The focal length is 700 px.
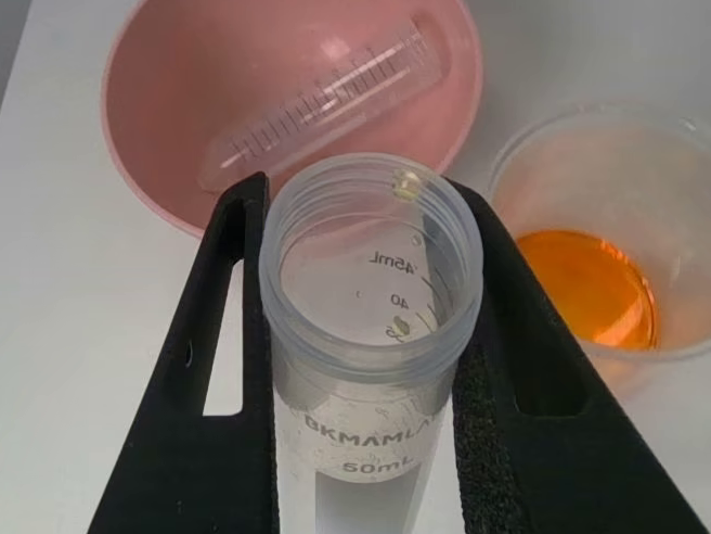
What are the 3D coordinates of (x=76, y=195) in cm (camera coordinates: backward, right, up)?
(-35.0, -14.5, 3.7)

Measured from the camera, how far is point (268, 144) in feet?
1.033

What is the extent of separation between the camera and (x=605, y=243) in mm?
315

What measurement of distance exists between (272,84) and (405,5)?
80 millimetres

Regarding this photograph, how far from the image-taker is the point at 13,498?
301 millimetres

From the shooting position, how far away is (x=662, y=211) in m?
0.301

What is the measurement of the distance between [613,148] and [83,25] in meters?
0.296

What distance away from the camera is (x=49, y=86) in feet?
1.225

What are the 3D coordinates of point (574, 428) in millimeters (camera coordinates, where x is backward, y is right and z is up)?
(-79, 23, -17)

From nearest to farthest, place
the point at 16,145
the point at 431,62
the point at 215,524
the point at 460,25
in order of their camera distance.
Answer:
1. the point at 215,524
2. the point at 460,25
3. the point at 431,62
4. the point at 16,145

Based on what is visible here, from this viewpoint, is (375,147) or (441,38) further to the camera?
(375,147)

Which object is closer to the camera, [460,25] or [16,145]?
[460,25]

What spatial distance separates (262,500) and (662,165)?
0.240 meters

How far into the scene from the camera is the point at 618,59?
346 millimetres

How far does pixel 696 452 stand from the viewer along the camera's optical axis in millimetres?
287

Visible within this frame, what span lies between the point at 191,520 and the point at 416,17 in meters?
0.264

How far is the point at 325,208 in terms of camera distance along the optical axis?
0.362 ft
